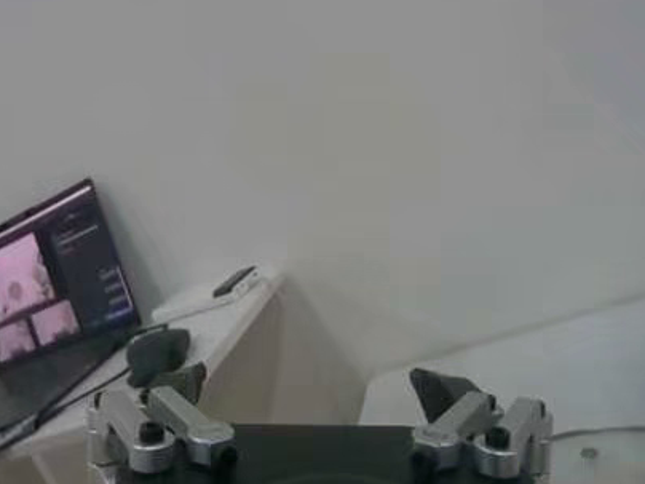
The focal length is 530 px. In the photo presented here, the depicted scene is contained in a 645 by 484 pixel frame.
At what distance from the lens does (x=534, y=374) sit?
636mm

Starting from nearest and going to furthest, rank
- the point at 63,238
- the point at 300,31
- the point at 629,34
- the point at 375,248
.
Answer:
the point at 629,34, the point at 300,31, the point at 375,248, the point at 63,238

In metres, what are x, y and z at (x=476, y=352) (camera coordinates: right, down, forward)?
(0.211, 0.152, 0.735)

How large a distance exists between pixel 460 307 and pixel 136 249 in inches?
20.26

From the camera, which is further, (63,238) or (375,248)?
(63,238)

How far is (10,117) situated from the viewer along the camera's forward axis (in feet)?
2.731

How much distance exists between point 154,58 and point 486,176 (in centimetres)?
49.5

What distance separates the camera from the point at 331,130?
2.370 ft

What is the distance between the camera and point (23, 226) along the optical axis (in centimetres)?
86.9

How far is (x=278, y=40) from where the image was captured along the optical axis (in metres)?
0.706

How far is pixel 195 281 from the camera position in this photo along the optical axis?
0.836 meters

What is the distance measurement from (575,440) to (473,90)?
0.413 metres

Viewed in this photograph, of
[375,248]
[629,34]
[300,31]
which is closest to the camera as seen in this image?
[629,34]

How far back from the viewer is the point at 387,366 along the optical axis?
800 mm

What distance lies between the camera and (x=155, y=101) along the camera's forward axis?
769 mm

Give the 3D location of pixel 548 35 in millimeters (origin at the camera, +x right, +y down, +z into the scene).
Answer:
(265, -242, 634)

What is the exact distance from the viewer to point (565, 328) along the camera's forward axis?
69.5 centimetres

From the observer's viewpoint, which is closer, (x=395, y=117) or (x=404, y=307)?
(x=395, y=117)

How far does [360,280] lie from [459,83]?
0.297 m

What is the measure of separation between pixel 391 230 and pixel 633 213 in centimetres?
29.5

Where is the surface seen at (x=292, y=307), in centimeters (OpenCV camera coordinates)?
(-4.7, 10.1, 81.0)

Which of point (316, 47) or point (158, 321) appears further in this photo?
point (158, 321)

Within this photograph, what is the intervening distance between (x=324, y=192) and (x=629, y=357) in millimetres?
417
